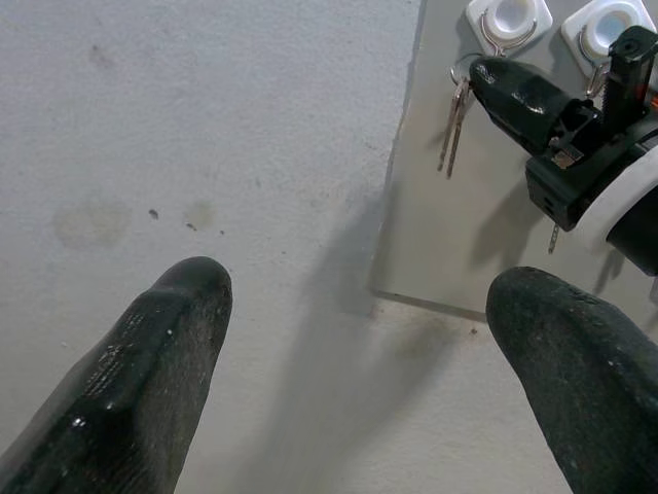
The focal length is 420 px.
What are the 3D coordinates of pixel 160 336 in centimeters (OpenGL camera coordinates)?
(-2.7, -1.4, -6.6)

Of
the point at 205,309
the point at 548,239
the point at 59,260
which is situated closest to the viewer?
the point at 205,309

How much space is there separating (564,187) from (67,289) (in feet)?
1.321

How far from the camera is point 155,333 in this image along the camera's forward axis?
6.6cm

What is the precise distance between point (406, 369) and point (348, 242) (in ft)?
0.390

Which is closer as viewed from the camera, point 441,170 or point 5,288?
point 441,170

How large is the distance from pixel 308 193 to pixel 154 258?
0.484 ft

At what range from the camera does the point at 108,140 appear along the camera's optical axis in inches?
12.95

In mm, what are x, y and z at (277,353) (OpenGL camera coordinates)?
(-49, -91, -363)

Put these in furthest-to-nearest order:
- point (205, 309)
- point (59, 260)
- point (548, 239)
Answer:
point (59, 260) > point (548, 239) > point (205, 309)

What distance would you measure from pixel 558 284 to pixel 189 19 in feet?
1.004

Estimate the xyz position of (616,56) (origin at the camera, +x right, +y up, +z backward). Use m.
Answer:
(0.107, 0.073, -0.157)

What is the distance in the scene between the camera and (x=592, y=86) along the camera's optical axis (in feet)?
0.845

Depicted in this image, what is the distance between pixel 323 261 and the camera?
330 millimetres

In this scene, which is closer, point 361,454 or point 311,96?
point 311,96

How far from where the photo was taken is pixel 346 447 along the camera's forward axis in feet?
1.249

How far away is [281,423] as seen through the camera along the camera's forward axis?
0.385m

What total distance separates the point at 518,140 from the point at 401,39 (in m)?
0.112

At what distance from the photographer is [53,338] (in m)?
0.399

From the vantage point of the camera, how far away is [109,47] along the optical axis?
0.307 meters

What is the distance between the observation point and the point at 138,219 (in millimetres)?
346

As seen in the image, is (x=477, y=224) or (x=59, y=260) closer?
(x=477, y=224)

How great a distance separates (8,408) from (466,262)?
48.3 cm
